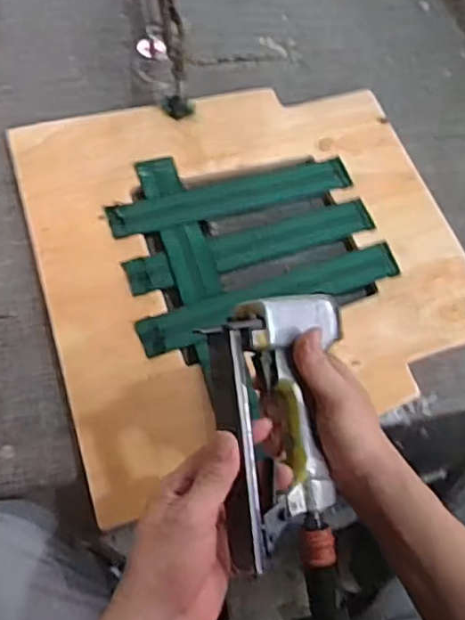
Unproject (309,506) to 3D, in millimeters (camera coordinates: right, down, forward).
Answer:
(60, 151, 485)

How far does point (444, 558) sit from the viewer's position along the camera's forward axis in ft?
1.53

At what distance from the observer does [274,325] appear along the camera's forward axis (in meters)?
0.47

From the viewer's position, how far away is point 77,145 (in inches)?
30.21

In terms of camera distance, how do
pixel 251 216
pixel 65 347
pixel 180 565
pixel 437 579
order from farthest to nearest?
pixel 251 216 > pixel 65 347 > pixel 437 579 > pixel 180 565

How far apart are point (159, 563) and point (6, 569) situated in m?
0.24

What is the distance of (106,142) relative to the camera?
77.4 cm

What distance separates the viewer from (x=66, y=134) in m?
0.78

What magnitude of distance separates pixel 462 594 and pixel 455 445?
28.98 inches

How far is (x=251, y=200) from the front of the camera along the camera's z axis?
749 mm

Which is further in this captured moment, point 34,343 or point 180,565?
point 34,343

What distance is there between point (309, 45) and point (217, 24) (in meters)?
0.14

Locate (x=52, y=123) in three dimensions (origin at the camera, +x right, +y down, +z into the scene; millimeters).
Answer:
(-229, -238, 787)

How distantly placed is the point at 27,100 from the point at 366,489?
2.143 ft

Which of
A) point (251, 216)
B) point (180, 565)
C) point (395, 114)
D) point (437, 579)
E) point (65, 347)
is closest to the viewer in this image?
point (180, 565)

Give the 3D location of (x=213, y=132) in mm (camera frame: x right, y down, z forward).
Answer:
(-24, -226, 780)

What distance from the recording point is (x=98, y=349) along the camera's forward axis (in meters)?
0.66

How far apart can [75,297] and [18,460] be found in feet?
0.57

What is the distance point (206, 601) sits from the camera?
0.43 m

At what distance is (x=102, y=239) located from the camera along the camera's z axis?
0.71m

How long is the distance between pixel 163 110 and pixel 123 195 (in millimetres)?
144

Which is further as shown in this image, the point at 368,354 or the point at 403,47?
the point at 403,47

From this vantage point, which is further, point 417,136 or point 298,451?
point 417,136
